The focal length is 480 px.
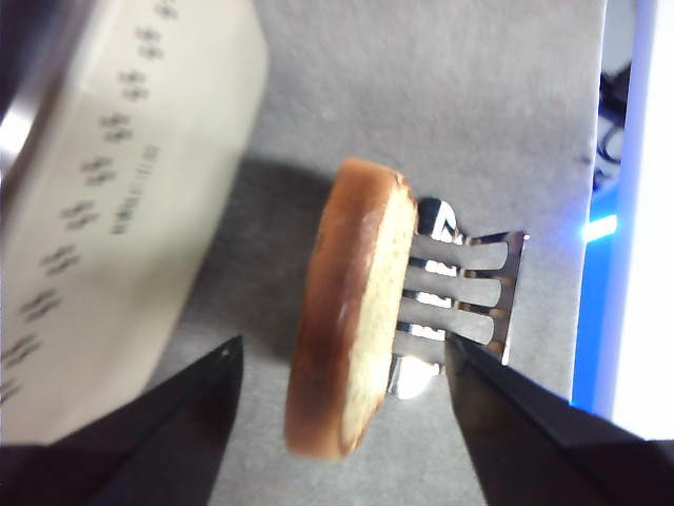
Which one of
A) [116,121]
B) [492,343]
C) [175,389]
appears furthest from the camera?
[492,343]

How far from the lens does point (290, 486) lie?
0.274 metres

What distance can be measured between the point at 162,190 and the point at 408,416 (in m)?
0.186

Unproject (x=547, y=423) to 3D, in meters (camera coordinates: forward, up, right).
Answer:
(0.083, -0.029, 0.035)

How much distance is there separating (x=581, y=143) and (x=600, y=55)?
0.187 feet

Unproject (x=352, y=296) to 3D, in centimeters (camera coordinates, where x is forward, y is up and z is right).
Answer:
(14.0, -1.3, 0.2)

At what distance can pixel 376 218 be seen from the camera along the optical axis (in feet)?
0.486

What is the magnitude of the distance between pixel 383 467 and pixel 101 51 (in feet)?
0.810

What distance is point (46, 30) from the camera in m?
0.108

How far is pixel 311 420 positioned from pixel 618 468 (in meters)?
0.093

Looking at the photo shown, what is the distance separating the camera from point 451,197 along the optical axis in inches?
11.27

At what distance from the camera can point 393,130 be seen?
0.289m

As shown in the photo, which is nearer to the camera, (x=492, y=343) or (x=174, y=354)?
(x=492, y=343)

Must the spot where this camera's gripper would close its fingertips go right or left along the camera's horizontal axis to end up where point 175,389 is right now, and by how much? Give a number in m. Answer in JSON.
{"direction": "left", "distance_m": 0.036}

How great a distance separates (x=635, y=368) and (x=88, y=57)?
12.25 inches

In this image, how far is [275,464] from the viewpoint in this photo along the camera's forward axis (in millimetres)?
275

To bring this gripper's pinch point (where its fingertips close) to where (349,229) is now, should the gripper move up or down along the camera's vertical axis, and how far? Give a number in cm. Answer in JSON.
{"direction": "up", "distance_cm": 3.7}

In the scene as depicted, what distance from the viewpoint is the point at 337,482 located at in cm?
27.5

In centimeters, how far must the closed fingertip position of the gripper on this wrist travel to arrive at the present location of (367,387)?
4.6

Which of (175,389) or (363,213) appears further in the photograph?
(363,213)

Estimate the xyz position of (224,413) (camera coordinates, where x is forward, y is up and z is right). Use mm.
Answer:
(114, -38, -28)

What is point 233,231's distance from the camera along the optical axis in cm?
28.4

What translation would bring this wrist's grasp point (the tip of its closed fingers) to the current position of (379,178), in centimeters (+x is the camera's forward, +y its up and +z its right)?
(3.1, 5.4, 1.0)

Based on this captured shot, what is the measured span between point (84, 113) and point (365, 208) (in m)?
0.081

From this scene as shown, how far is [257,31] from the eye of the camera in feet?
0.805

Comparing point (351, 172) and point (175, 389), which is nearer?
point (175, 389)

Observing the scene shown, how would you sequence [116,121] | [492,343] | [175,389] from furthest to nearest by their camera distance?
[492,343], [116,121], [175,389]
